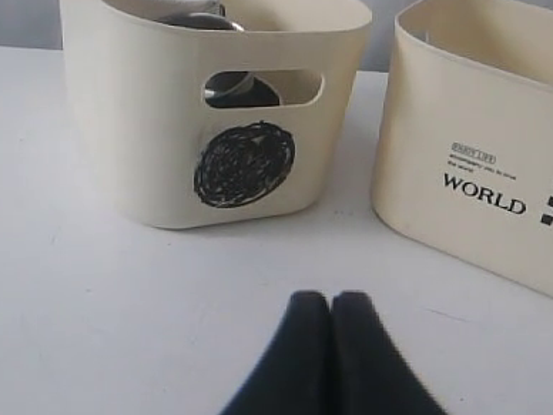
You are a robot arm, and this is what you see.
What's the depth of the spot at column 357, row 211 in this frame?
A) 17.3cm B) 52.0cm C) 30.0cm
B
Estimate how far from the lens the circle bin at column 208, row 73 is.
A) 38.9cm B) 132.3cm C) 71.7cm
A
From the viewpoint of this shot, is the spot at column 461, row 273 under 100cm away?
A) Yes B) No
A
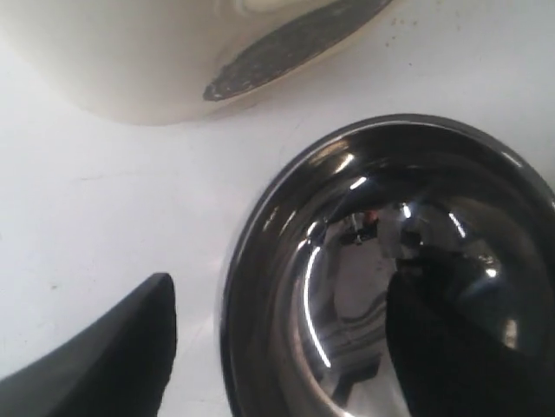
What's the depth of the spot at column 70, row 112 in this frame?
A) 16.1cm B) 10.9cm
A
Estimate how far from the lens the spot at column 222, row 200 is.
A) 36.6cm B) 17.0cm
B
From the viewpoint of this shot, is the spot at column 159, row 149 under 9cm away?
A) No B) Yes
A
